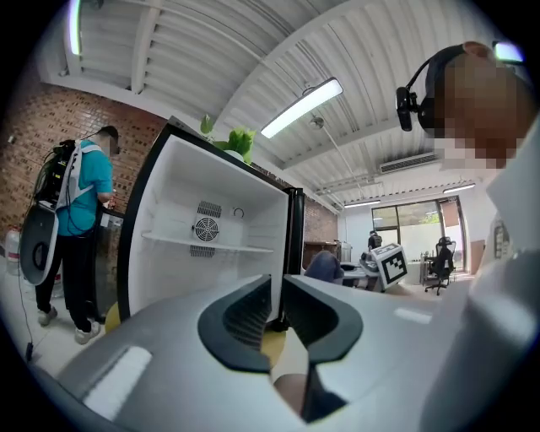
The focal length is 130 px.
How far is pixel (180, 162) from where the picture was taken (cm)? The camera is 27.1 cm from pixel (180, 162).
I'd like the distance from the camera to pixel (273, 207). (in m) The camera is 0.468 m from pixel (273, 207).
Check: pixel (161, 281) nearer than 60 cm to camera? yes
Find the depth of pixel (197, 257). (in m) The depth is 0.392 m.
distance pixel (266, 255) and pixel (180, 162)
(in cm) Roughly 38.5 cm in a straight line.
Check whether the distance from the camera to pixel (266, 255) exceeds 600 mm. no
